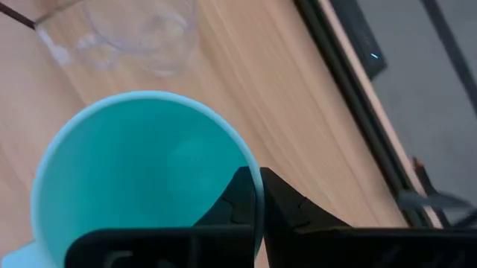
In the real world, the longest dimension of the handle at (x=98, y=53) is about 0.043 m.
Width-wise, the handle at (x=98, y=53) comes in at 0.030 m.
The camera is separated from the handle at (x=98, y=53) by 0.253 m.
